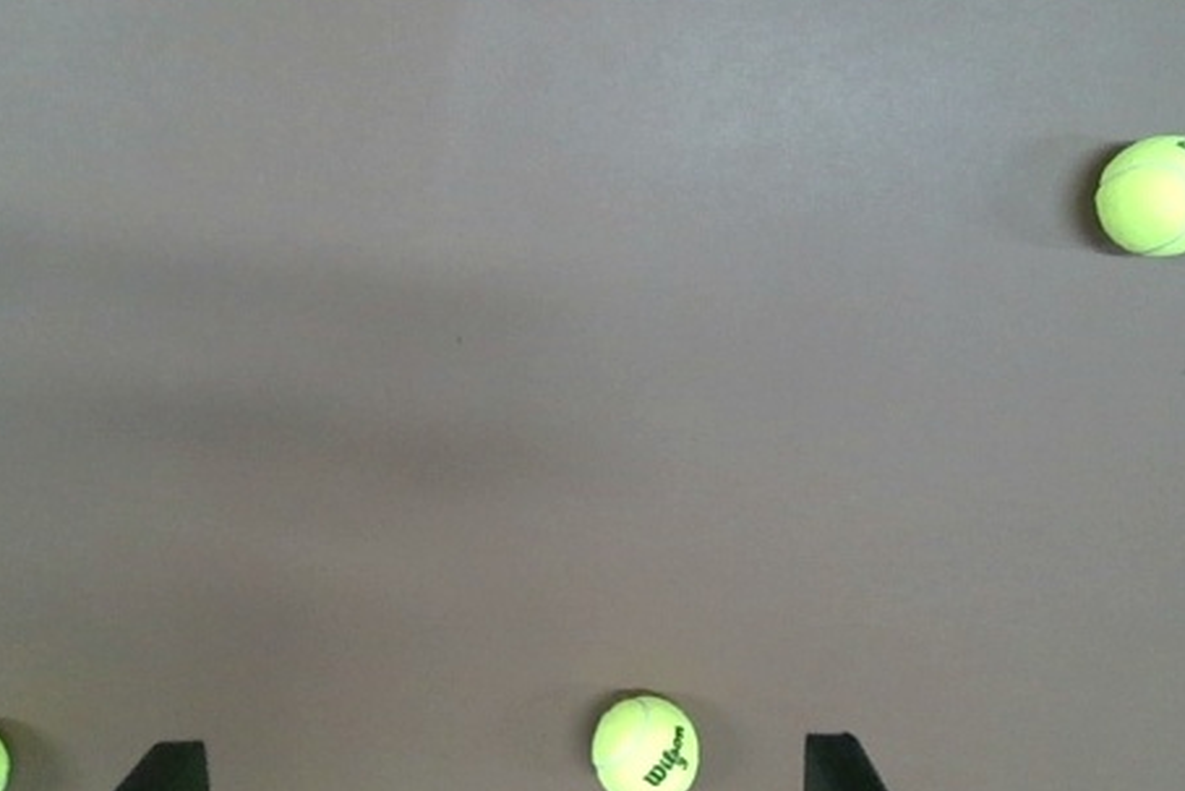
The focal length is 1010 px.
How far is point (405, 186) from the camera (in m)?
0.614
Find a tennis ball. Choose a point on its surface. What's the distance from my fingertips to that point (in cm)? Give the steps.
Where the fingertips would meet: pixel (508, 750), depth ≈ 16.4 cm
Tennis ball: pixel (1162, 194), depth ≈ 54.7 cm
Ahead = object depth − fingertip depth = 54.7 − 16.4 = 38.3 cm
Right of the fingertips ≈ 33.2 cm
Down from the fingertips ≈ -16.2 cm
Total distance = √(ahead² + right² + down²) = √(38.3² + 33.2² + (-16.2)²) = 53.2 cm
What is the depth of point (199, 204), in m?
0.619
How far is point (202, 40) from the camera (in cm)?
59.8
